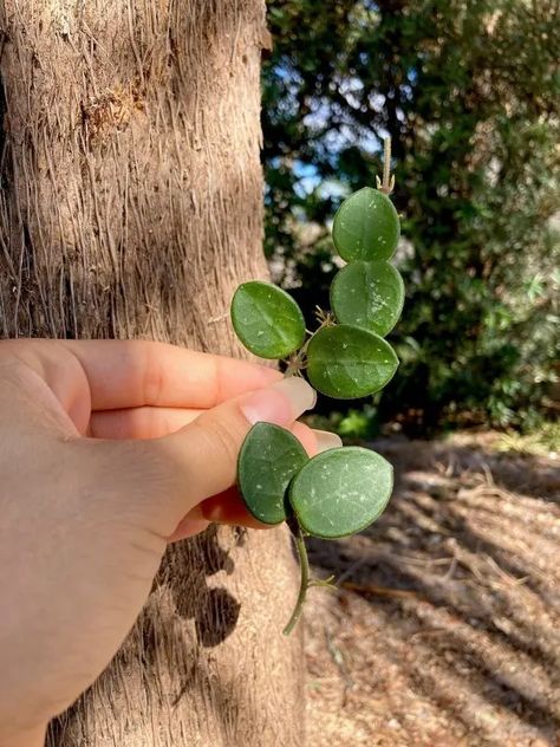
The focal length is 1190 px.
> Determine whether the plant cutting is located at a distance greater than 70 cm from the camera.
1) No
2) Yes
1
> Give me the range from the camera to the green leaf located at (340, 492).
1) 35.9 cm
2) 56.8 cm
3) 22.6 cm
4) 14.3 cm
1
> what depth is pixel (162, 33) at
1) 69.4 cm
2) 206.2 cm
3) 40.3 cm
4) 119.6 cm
3
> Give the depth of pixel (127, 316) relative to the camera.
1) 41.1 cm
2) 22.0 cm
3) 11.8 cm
1
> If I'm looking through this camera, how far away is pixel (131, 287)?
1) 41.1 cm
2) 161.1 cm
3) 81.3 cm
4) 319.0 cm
1
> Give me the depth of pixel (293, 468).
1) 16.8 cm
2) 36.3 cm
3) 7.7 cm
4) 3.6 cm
2
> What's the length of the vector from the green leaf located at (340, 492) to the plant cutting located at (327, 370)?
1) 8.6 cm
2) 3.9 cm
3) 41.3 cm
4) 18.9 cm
2
